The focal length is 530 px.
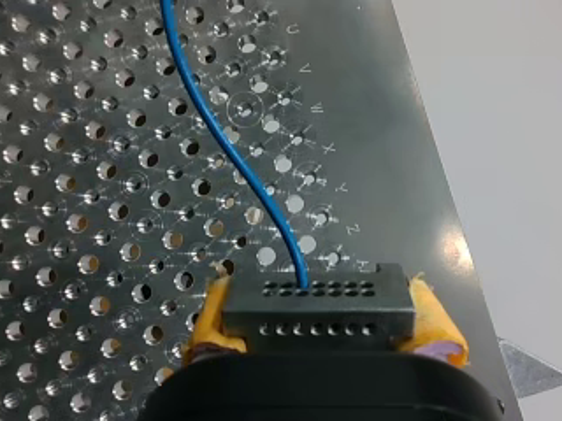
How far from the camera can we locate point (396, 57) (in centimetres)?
25.3

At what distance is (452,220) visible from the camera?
245mm

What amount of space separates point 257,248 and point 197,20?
0.373 ft

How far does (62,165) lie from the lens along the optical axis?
0.840 feet

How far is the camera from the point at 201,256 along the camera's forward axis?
0.250 metres

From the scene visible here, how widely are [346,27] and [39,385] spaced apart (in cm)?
22.0

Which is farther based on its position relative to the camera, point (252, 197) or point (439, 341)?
point (252, 197)

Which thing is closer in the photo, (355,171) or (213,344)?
(213,344)

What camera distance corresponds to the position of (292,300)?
0.110 metres

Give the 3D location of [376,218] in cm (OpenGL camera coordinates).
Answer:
(4.5, -0.4, -24.7)

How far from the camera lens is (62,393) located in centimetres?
24.7

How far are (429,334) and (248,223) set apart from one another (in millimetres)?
151

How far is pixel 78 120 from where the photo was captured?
258 mm

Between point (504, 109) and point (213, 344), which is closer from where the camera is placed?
point (213, 344)

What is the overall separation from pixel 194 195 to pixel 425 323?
16.2 cm

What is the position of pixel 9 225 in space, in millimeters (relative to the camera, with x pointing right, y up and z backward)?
(-126, -7, -255)

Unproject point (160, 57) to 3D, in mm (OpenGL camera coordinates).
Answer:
(-57, 73, -258)

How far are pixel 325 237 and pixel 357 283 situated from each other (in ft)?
0.433

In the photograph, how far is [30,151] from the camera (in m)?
0.257

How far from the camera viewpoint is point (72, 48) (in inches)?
10.28

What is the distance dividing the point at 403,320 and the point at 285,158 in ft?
0.510
